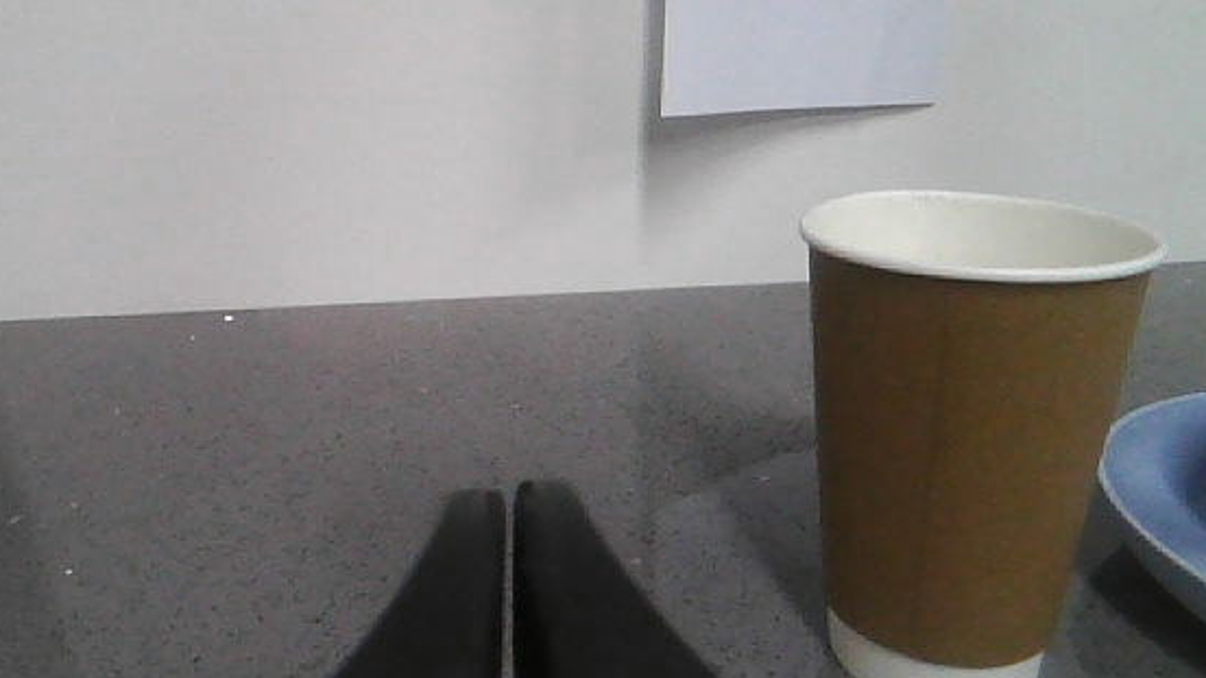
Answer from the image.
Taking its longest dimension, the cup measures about 148 millimeters.
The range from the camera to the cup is 252 millimeters.
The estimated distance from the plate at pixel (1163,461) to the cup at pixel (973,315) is 211 millimeters.
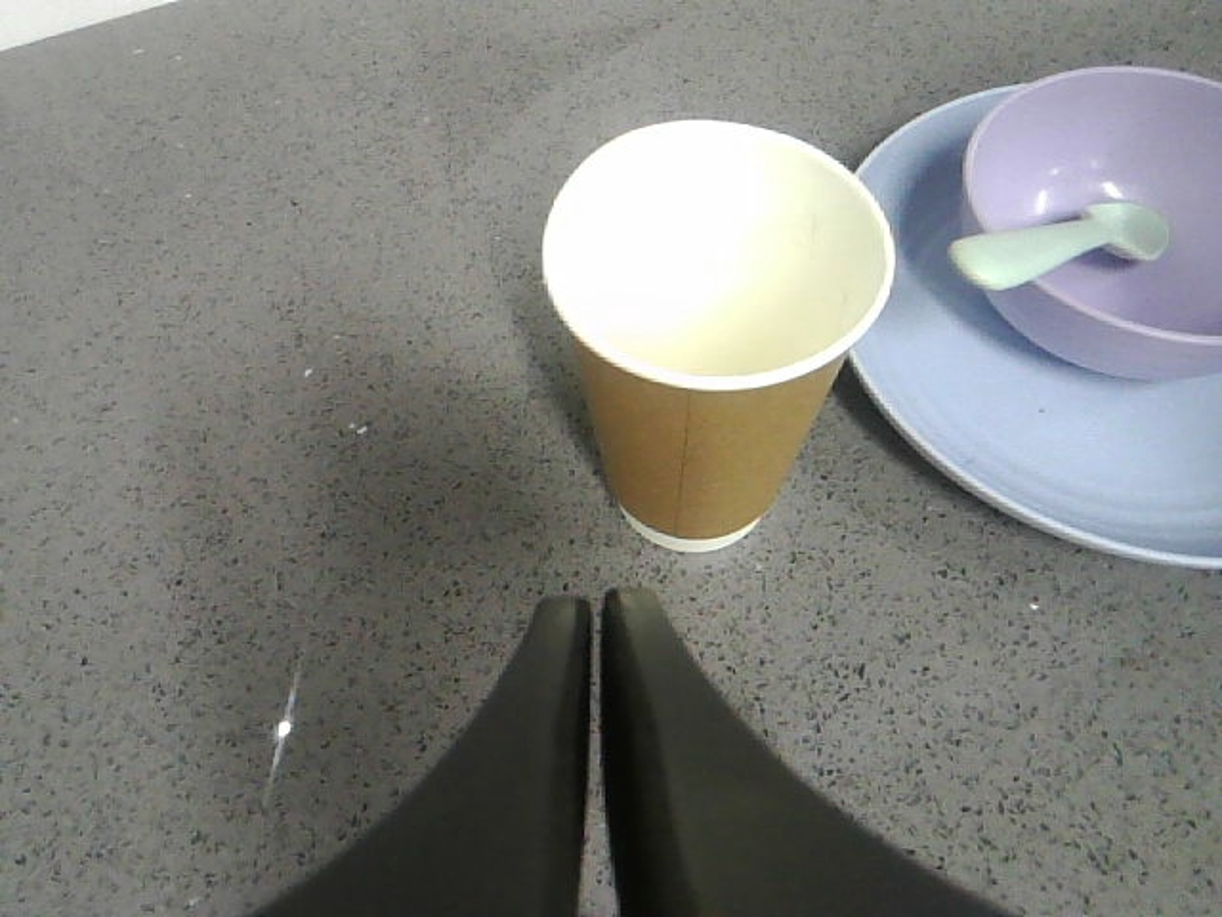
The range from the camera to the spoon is 294 millimeters.
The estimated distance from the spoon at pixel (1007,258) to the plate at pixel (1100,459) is 83 millimeters.
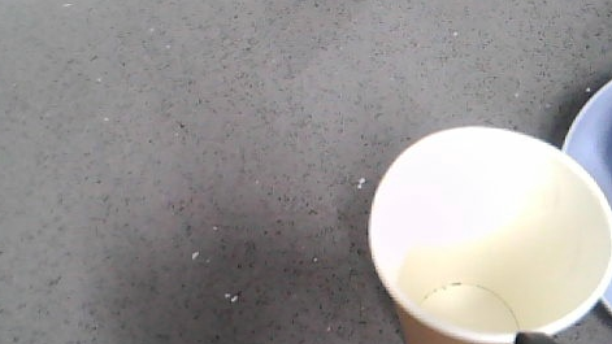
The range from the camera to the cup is 289 millimeters.
